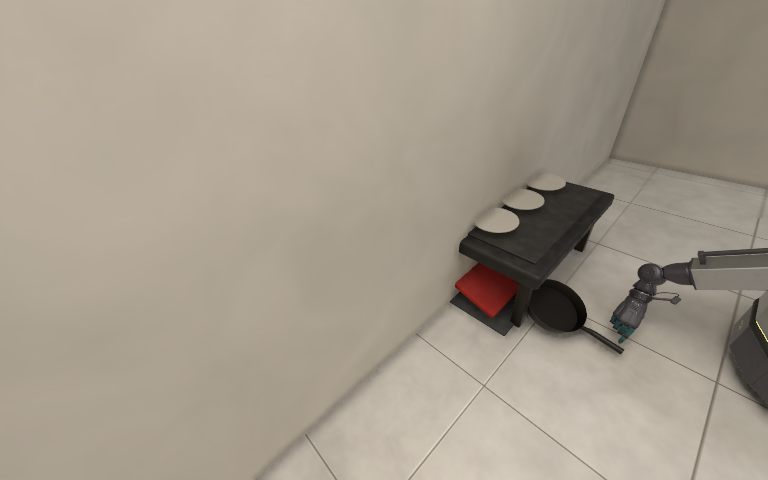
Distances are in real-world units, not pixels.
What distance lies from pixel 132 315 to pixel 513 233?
43.32 inches

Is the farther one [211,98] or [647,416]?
[647,416]

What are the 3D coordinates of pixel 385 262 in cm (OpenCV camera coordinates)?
(0.4, 6.4, 88.4)

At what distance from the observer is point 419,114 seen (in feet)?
2.442

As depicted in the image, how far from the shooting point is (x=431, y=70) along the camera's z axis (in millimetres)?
715

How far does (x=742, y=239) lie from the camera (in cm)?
146.7

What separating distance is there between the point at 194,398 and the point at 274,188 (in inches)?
17.74

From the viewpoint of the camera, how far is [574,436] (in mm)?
881

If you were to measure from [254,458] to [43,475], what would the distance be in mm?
442

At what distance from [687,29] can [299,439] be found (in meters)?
2.738

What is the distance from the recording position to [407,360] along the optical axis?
1.113 m

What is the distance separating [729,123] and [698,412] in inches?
70.68

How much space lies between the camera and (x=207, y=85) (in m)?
0.433

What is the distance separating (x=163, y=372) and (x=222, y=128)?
43.9cm

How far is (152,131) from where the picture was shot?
411mm

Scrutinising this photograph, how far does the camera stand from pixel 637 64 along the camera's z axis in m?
1.848

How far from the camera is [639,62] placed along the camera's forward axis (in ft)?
6.105

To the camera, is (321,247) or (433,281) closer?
(321,247)

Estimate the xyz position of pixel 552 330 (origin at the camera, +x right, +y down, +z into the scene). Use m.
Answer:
(0.609, 0.327, 1.124)

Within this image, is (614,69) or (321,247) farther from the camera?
(614,69)

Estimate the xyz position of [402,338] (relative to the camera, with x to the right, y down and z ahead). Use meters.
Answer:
(0.068, 0.361, 1.140)

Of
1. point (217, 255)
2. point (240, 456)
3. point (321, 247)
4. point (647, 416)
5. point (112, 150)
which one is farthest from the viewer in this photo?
point (647, 416)

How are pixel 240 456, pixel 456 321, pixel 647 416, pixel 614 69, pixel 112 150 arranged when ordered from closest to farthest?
1. pixel 112 150
2. pixel 240 456
3. pixel 647 416
4. pixel 456 321
5. pixel 614 69
